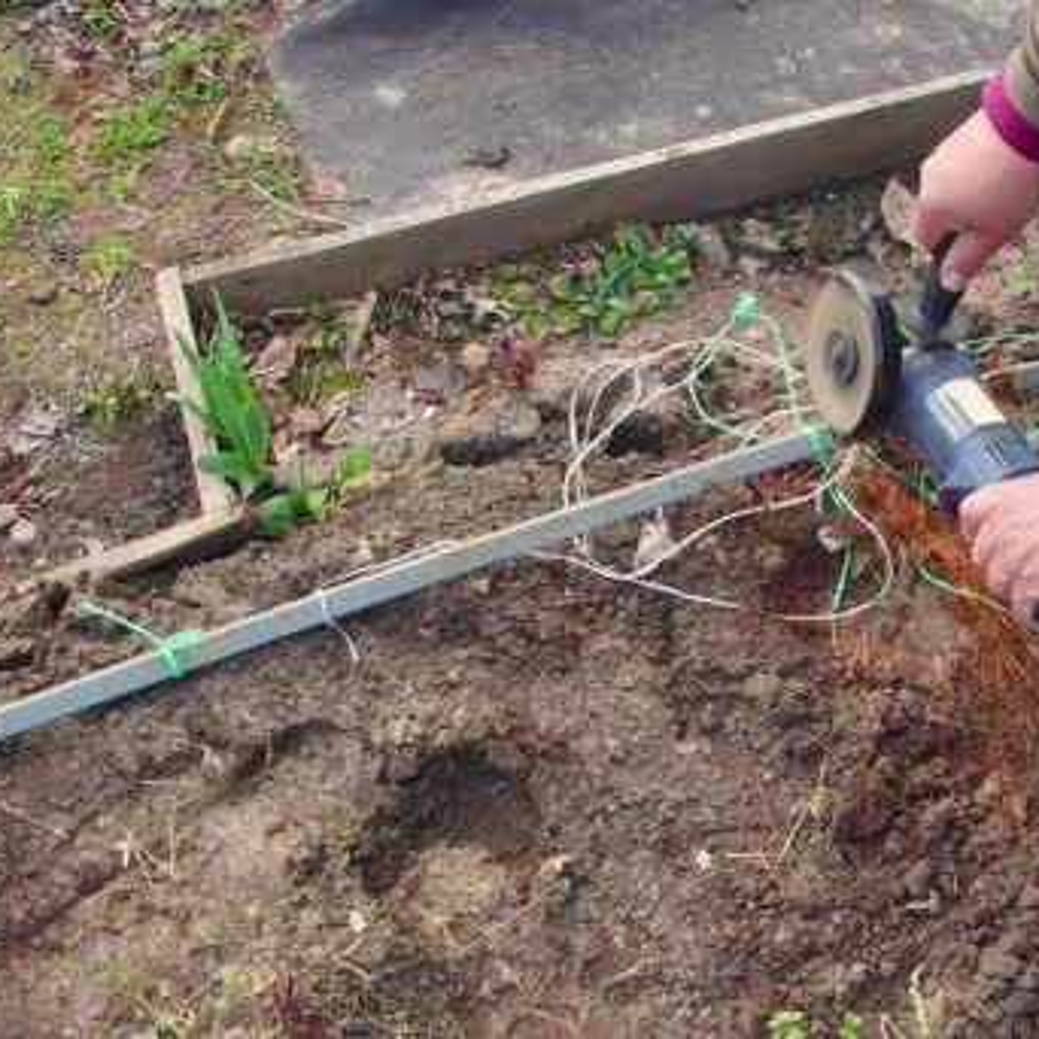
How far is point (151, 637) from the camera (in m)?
2.135
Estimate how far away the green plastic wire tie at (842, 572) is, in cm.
230.9
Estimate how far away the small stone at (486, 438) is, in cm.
250.2
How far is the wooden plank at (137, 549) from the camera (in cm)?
230.9
